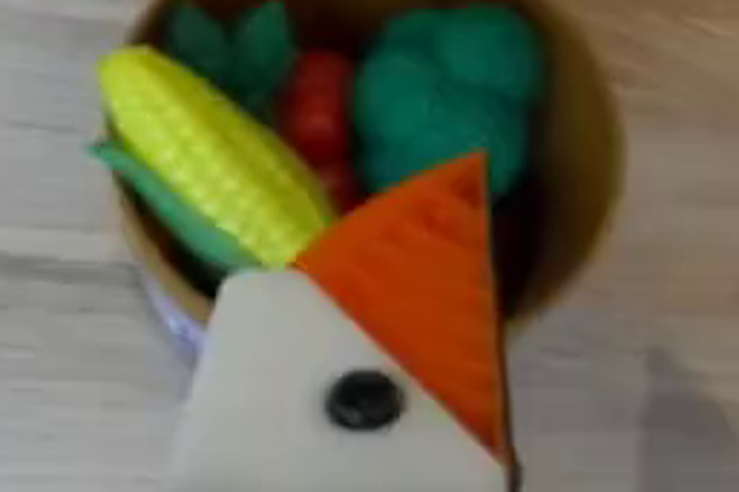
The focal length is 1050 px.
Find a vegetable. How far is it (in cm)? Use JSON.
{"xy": [202, 156], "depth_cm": 24.8}
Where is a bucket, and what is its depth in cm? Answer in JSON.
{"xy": [363, 110], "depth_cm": 29.8}
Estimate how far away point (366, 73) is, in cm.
29.9
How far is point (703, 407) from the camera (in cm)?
37.4
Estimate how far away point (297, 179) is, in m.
0.256
